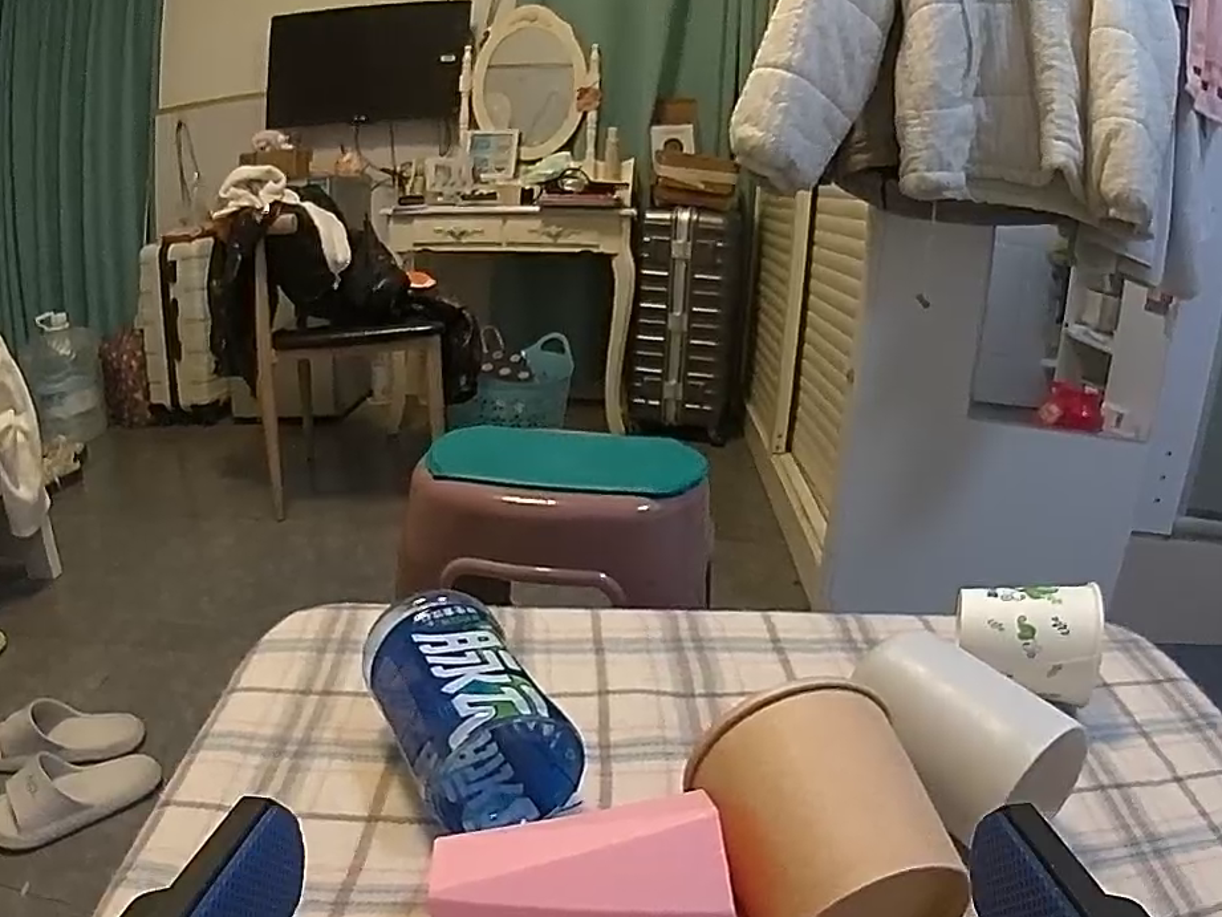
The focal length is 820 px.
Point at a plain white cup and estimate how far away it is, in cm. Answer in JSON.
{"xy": [978, 737], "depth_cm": 30.8}
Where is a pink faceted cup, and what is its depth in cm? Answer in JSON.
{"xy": [580, 896], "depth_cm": 24.1}
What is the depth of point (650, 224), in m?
2.212
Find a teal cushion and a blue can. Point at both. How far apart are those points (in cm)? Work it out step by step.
Teal cushion: pixel (564, 462), depth: about 89.0 cm
Blue can: pixel (474, 717), depth: about 29.9 cm
Offset across the image: about 17.8 cm
Depth offset = 89.0 - 29.9 = 59.1 cm
Total distance = sqrt(offset across the image^2 + depth offset^2) = sqrt(17.8^2 + 59.1^2) = 61.7 cm
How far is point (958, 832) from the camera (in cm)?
31.1
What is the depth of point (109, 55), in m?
2.270
